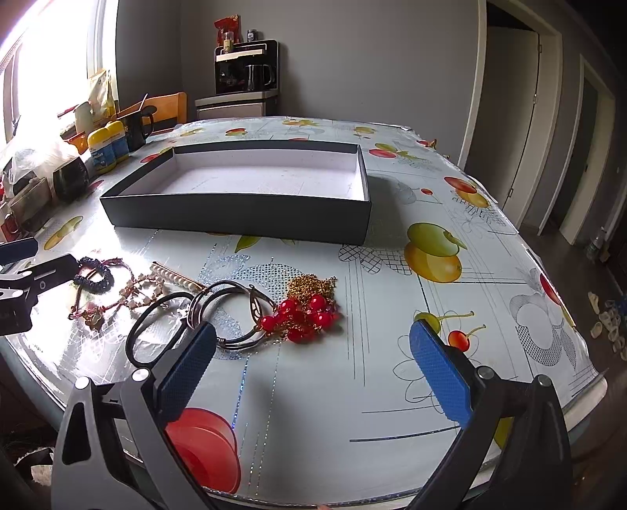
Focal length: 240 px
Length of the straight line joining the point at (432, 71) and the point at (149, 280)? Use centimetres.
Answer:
about 169.6cm
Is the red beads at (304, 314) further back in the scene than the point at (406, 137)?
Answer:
no
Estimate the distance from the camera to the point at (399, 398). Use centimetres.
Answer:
about 10.5cm
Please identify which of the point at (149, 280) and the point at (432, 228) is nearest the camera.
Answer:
the point at (149, 280)
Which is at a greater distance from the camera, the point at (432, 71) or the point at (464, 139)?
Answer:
the point at (464, 139)
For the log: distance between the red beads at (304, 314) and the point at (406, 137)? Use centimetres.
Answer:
about 60.3cm
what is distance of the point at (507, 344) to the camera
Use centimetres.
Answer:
about 12.1cm
